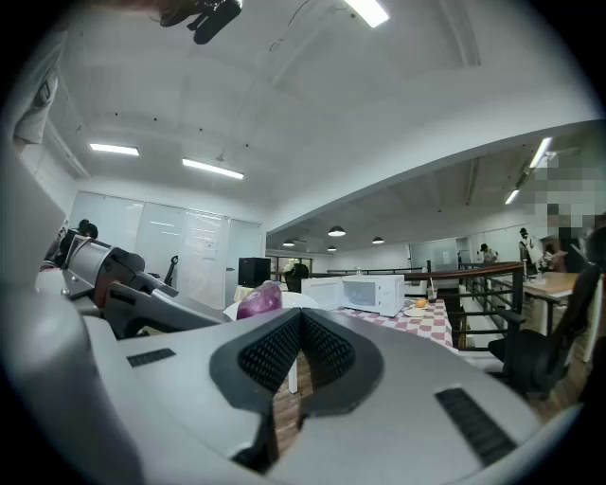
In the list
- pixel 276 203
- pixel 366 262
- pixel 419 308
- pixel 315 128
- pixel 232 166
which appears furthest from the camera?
pixel 366 262

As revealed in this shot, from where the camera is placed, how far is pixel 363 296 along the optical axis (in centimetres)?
96.3

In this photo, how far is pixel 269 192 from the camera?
4.331 metres

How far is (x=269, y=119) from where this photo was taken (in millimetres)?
2178

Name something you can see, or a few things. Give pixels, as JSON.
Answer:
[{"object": "eggplant", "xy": [257, 301]}]

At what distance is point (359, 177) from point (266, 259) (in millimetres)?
1951

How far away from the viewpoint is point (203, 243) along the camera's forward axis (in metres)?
3.108

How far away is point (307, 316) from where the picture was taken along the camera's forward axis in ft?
0.313

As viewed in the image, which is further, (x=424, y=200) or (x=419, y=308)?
(x=424, y=200)

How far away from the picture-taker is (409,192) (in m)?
3.469

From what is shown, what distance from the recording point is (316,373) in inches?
3.10

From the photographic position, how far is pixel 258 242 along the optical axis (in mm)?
3999

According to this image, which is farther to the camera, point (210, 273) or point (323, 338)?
point (210, 273)

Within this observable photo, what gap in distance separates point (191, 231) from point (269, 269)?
2361 millimetres

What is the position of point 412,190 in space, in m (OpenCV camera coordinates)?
(3.020, -1.416, 3.357)

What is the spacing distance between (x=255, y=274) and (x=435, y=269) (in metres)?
6.095

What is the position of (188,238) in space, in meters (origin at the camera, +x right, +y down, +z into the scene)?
(-2.823, -0.069, 2.914)

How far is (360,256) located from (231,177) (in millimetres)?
6091
